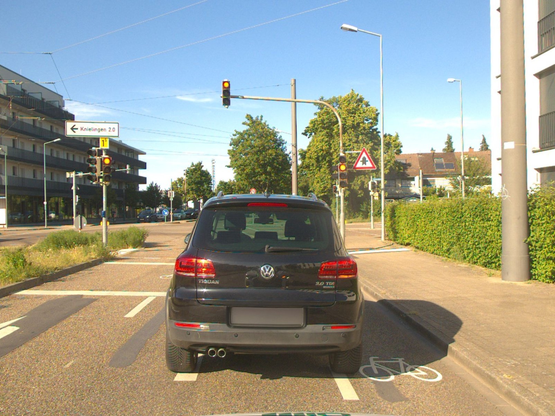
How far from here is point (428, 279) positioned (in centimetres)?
1139

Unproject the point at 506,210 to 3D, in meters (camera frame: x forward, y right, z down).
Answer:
(10.92, 4.46, 0.04)

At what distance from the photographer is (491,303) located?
27.6 ft

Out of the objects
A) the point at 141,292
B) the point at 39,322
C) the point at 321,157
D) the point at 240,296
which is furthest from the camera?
the point at 321,157

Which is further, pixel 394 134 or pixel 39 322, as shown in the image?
pixel 394 134

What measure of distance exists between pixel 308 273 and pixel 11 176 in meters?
63.8

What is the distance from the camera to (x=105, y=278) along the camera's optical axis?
12.3 meters

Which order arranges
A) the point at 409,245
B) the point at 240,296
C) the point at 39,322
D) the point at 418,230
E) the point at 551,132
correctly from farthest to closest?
the point at 409,245
the point at 418,230
the point at 551,132
the point at 39,322
the point at 240,296

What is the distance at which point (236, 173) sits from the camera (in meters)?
68.0

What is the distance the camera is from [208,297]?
182 inches

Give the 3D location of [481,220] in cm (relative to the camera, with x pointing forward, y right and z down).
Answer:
(1326, 482, 28)

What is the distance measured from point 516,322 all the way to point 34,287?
8.44 metres

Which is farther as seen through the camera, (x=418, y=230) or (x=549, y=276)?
(x=418, y=230)

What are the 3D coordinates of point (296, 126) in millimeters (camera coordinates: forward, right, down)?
(51723, 1709, -7196)

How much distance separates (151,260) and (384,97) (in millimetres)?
12391

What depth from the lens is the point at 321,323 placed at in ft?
15.0

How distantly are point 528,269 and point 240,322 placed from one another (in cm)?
791

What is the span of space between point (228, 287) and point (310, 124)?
46748mm

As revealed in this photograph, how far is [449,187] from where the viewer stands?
63.0m

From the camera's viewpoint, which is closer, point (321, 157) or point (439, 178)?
point (321, 157)

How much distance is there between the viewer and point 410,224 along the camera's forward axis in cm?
1975

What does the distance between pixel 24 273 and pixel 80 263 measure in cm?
317

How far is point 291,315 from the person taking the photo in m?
4.66
